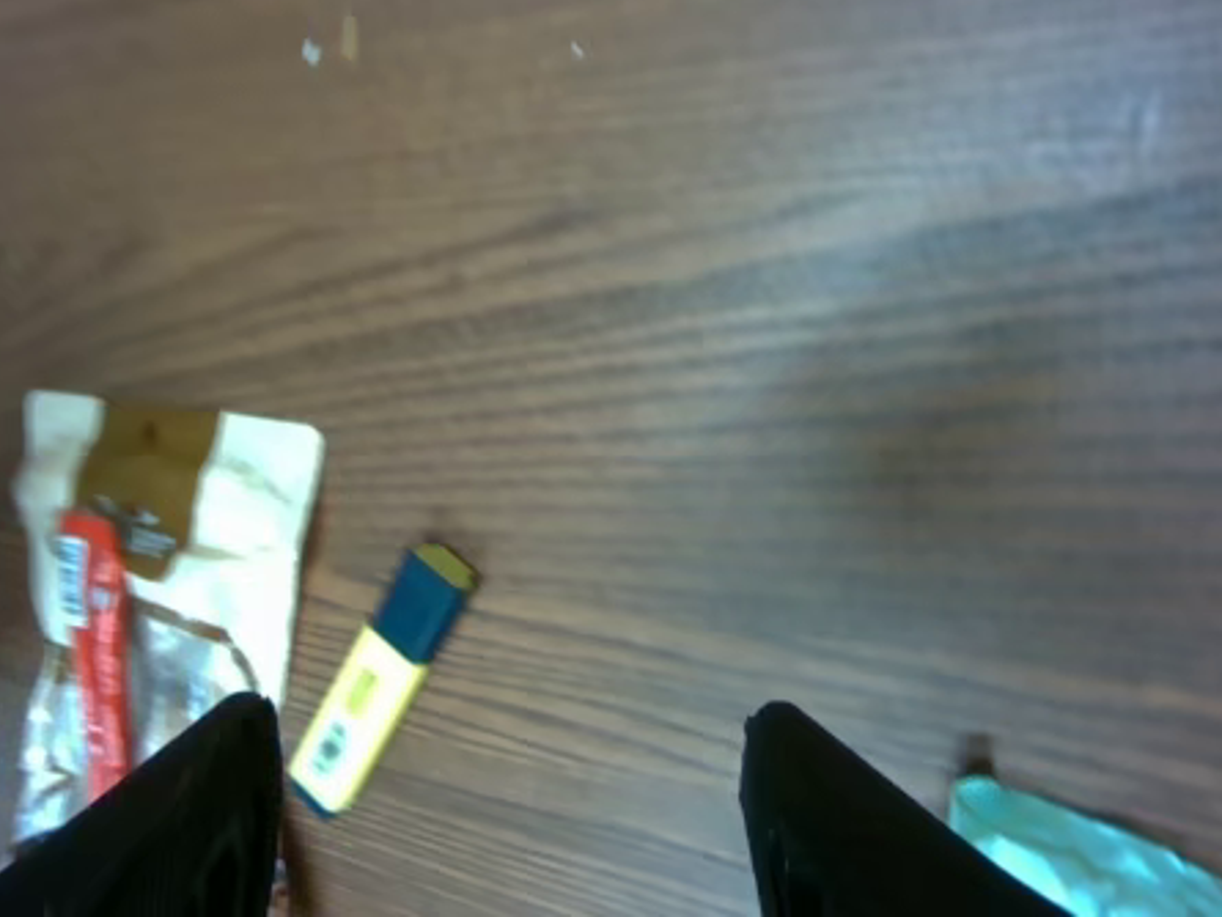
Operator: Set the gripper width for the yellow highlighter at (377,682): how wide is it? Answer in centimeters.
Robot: Roughly 2.6 cm.
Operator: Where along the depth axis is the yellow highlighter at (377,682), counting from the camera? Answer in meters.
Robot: Maybe 0.297 m.
